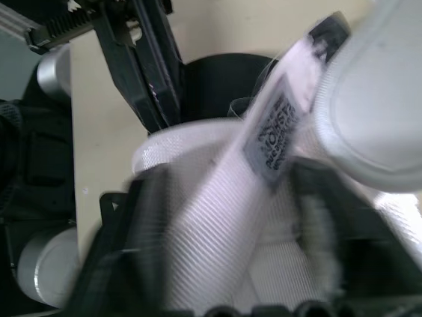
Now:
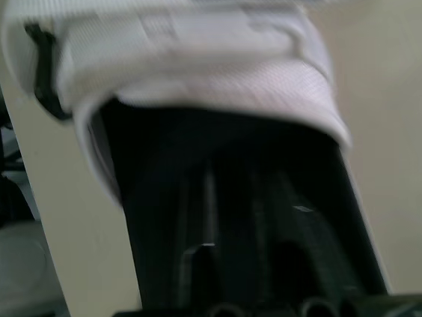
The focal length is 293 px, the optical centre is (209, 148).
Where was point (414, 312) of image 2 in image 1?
on the gripper
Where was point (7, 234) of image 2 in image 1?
[67, 241]
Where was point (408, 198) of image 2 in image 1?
out of view
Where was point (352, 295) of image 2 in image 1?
on the gripper
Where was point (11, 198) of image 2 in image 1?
hidden
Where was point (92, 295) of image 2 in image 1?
out of view
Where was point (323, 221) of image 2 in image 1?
on the gripper
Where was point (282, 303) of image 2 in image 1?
on the gripper
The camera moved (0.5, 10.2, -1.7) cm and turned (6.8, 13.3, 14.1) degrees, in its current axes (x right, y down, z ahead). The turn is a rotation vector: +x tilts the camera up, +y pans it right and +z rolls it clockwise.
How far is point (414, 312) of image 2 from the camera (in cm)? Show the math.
Match in image 1: it moves with the camera, so can't triangulate
Depth ≈ 5.6 cm
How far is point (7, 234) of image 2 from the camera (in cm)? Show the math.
Match in image 1: (67, 241)
Lens distortion: small
Without the rotation = (67, 241) rotated by (-6.8, -13.3, -14.1) degrees = (-1, 348)
Disparity in y = 348 - 234 = 114 px
Pixels from centre = 348 - 148 = 200 px
Depth = (focal length * move down - pixels from centre * move ahead) / disparity = (293 * 10.2 - 200 * (-1.7)) / 114 = (2988.6 - (-340)) / 114 = 3328.6 / 114 = 29.2 cm
